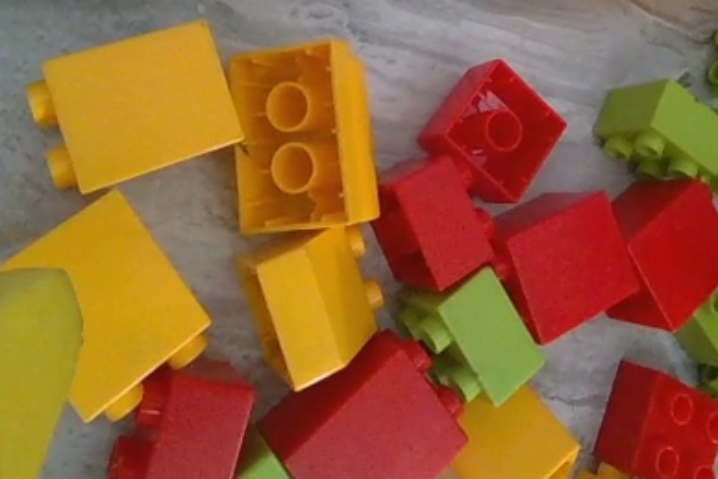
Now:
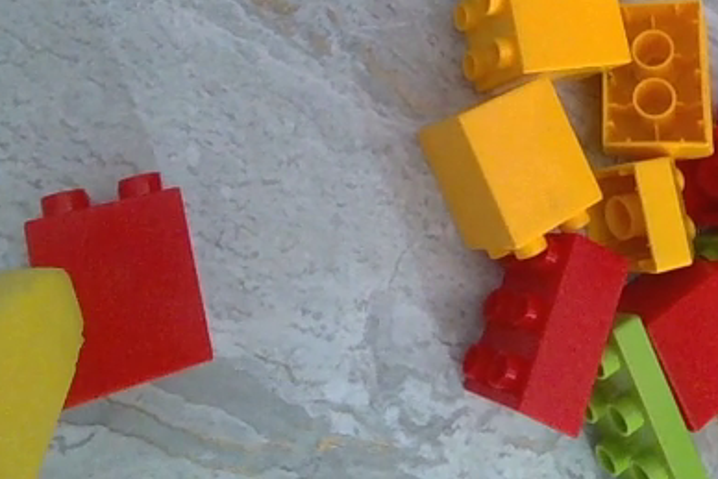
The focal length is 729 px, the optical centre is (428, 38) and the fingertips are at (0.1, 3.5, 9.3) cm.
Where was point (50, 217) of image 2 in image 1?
out of view
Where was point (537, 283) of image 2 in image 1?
[143, 439]
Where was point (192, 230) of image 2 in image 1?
out of view
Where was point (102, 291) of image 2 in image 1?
out of view
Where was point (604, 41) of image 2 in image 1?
[202, 122]
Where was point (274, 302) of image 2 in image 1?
out of view
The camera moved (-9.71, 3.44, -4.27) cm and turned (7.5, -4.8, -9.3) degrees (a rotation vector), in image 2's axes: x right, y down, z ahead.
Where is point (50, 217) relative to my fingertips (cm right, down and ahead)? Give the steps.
Same point in image 1: out of view, so can't triangulate
Estimated depth ≈ 15.4 cm
Right of the camera = (x − centre x) × depth / focal length = (50 − 428) × 15.4 / 729 = -8.0 cm
Down from the camera = (y − centre y) × depth / focal length = (217 − 38) × 15.4 / 729 = 3.8 cm
From the fingertips = (right, down, depth) − fingertips = (-8.0, 3.8, 15.4) − (0.1, 3.5, 9.3) = (-8.1, 0.3, 6.1) cm
If I closed now, would that point be between the fingertips? no
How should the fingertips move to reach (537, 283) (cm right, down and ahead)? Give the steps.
Same point in image 1: (143, 439)
Lens distortion: small
With the camera's turn undone = (143, 439) rotated by (-7.5, 4.8, 9.3) degrees = (121, 506)
Shift in x = 121 − 537 = -416 px
Pixels from centre = 121 − 428 = -307 px
Depth = (focal length × move right − pixels from centre × move ahead) / shift = (729 × (-9.71) − (-307) × (-4.27)) / (-416) = (-7078.59 − 1310.89) / (-416) = -8389.48 / (-416) = 20.2 cm
Right of the camera = (x − centre x) × depth / focal length = (537 − 428) × 20.2 / 729 = 3.0 cm
Down from the camera = (y − centre y) × depth / focal length = (283 − 38) × 20.2 / 729 = 6.8 cm
From the fingertips = (right, down, depth) − fingertips = (3.0, 6.8, 20.2) − (0.1, 3.5, 9.3) = (2.9, 3.3, 10.9) cm
If I closed now, would that point be between the fingertips? no
